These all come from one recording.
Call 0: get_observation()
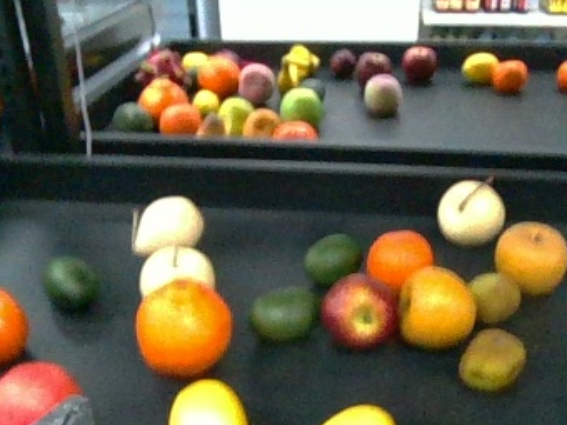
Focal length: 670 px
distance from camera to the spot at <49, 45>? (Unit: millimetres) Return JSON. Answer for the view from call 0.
{"answer_mm": 1139}
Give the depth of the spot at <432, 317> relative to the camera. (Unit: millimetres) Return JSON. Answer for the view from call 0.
{"answer_mm": 696}
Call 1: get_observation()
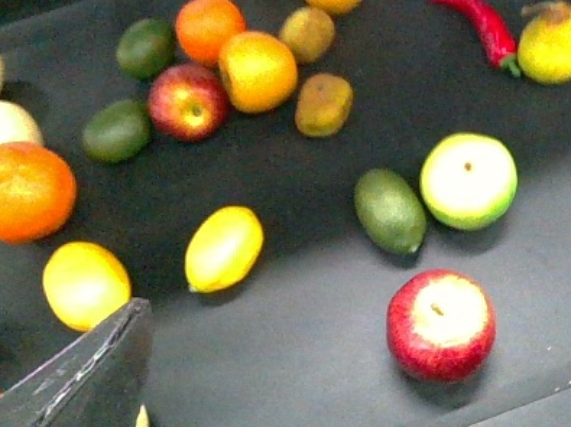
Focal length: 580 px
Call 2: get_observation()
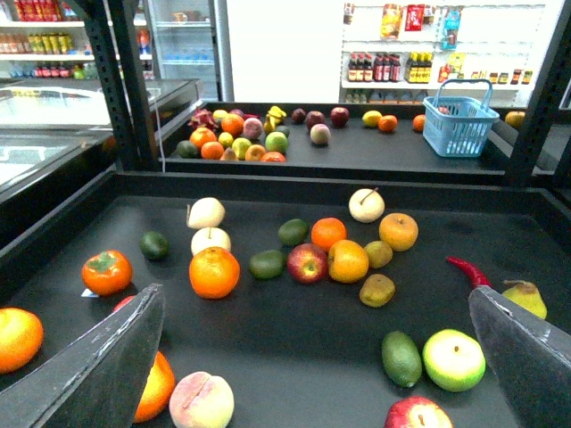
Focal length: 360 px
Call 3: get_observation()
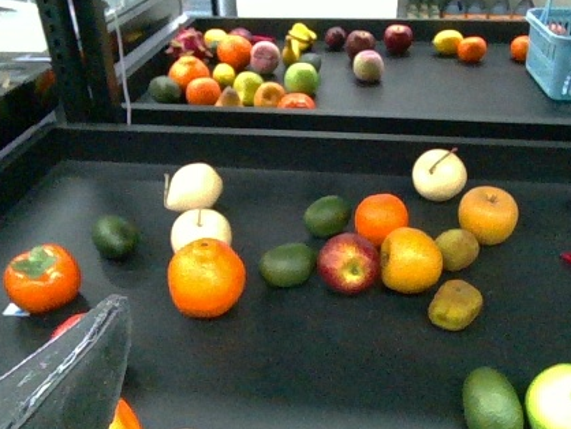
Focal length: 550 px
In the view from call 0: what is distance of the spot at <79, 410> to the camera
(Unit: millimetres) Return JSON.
{"answer_mm": 97}
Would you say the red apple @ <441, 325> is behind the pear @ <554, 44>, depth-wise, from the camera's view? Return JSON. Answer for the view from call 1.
{"answer": false}
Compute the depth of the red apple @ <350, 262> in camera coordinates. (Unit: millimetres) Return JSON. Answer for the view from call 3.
{"answer_mm": 703}
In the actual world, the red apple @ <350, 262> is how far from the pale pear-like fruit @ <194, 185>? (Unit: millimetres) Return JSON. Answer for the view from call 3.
{"answer_mm": 304}
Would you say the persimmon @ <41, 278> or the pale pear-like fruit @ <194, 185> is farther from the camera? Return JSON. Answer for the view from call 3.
{"answer": "pale pear-like fruit"}
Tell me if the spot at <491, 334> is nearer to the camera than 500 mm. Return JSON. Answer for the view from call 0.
{"answer": false}
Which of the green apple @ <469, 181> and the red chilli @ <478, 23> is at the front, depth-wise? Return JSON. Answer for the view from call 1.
{"answer": "green apple"}
